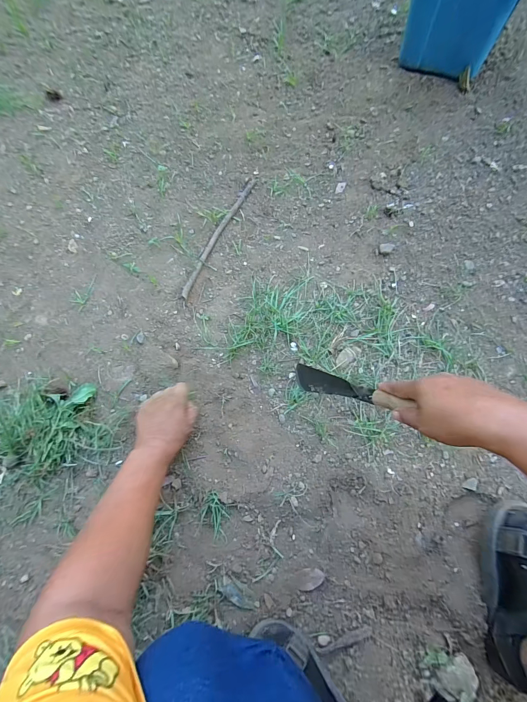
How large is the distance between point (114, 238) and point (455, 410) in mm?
658

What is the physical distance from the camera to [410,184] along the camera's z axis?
668 mm

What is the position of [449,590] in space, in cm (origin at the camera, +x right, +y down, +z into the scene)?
(28.5, 36.7, 48.6)

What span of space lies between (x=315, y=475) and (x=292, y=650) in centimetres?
22.9

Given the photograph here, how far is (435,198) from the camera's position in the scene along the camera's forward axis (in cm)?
65.6

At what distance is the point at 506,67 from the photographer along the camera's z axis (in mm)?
748

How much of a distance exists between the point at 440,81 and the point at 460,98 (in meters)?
0.07

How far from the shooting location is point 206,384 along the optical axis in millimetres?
571

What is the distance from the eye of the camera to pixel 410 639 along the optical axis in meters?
0.47

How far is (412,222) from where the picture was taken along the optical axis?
2.104ft

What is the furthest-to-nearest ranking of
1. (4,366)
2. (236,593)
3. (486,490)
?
(4,366), (486,490), (236,593)

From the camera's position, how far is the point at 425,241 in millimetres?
631

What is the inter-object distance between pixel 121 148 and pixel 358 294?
2.014ft

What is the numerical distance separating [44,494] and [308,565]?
1.441 ft

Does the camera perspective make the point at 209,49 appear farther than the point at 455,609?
Yes

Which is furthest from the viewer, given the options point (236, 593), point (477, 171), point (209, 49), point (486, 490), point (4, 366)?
point (209, 49)

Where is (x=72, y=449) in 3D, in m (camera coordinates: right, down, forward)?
(-0.317, 0.164, 0.526)

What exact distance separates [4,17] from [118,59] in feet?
1.16

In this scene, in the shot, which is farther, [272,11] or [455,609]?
[272,11]

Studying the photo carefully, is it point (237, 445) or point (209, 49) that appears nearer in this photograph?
point (237, 445)

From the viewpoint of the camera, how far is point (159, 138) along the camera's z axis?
71.9 cm

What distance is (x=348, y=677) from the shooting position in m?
0.47

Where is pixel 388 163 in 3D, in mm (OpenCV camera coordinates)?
(270, -403, 682)
